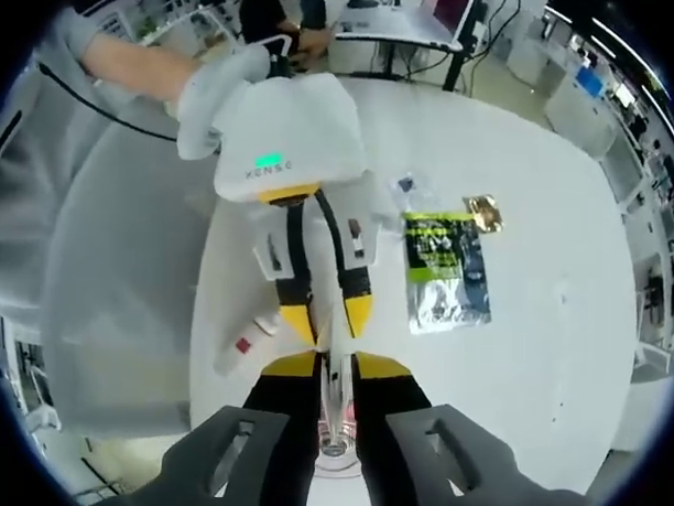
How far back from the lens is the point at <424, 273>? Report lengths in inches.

11.0 in

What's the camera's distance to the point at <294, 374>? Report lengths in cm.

8.3 cm

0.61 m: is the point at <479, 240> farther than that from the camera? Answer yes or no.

no

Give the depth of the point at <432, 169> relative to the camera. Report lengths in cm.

33.5 cm

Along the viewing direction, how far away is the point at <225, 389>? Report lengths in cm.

23.7 cm

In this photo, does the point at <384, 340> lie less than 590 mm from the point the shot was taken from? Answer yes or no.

yes

